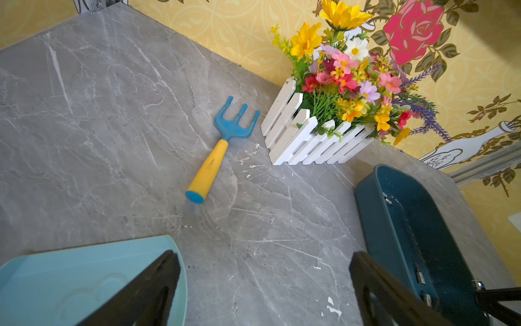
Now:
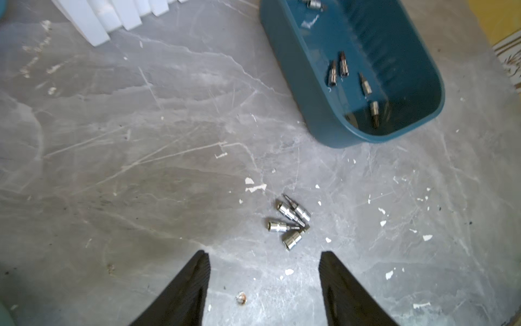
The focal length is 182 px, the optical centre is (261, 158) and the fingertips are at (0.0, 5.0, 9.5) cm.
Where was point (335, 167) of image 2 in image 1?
out of view
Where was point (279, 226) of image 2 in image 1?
out of view
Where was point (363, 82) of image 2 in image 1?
[418, 271]
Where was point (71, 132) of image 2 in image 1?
[248, 202]
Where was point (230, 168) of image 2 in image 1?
[320, 281]
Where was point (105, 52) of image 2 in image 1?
[276, 170]
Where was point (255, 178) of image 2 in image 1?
[334, 301]
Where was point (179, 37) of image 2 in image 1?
[310, 180]
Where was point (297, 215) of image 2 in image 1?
out of view
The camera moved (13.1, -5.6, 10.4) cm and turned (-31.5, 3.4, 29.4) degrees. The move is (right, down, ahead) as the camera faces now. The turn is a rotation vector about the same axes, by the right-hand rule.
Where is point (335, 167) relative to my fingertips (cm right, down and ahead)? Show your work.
In image 1: out of view, so can't triangulate
Depth by eye: about 22.6 cm
Right of the camera = (x - centre x) * depth / focal length = (335 - 261) * 22.6 / 182 = 9.2 cm
Down from the camera = (y - centre y) * depth / focal length = (167 - 158) * 22.6 / 182 = 1.1 cm
From the fingertips = (right, down, depth) - fingertips = (9.2, 1.1, 22.6) - (0.0, 5.0, 9.5) = (9.2, -3.9, 13.1) cm
If I closed now, would that point be between the fingertips? no
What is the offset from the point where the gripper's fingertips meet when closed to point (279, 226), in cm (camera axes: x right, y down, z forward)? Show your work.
In image 1: out of view, so can't triangulate
Depth by eye: about 18.4 cm
Right of the camera: about 1.8 cm
Down from the camera: about 6.5 cm
From the fingertips = (right, down, depth) - fingertips = (1.8, 6.5, 18.4) - (0.0, 5.0, 9.5) = (1.8, 1.5, 8.9) cm
If I closed now, would that point be between the fingertips? no
